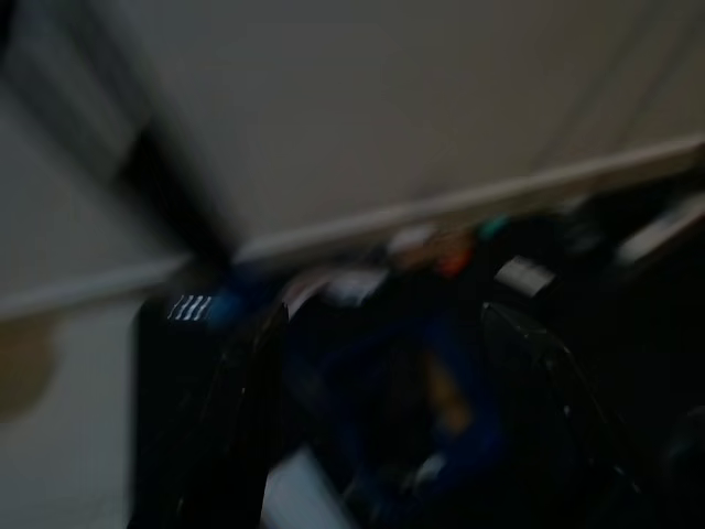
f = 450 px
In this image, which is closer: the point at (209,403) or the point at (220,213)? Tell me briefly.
The point at (209,403), by the look of it.
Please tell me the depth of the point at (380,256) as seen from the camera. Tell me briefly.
Estimated at 35.9 inches.
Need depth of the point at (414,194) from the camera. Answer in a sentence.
I'd say 32.9 inches.
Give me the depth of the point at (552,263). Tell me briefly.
Looks like 35.2 inches.
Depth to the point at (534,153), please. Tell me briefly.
32.0 inches from the camera.
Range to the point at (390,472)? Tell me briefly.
Around 29.1 inches.
